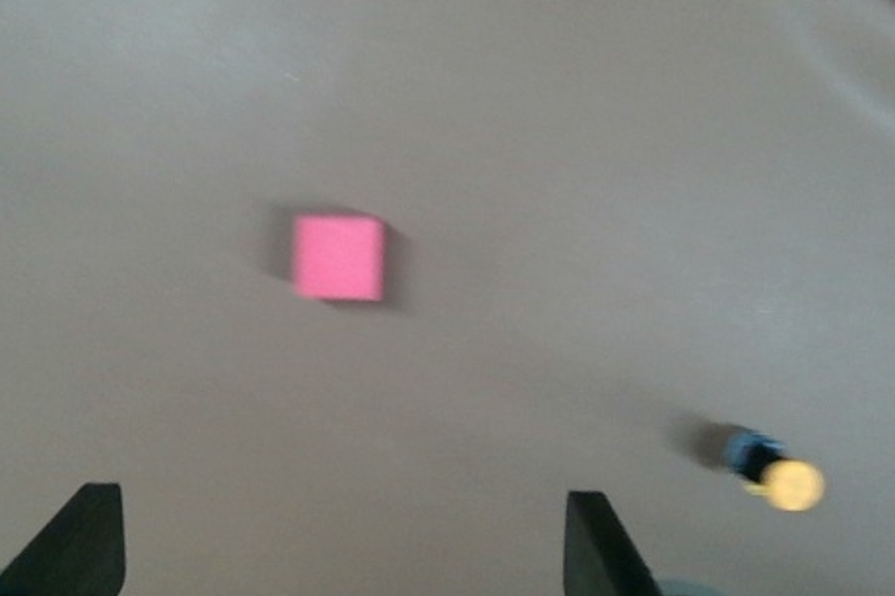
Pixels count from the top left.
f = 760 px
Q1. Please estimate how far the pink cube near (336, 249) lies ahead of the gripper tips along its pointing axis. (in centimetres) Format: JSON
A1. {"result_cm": 40.7}

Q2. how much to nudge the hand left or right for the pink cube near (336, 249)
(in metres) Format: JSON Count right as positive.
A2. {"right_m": -0.032}

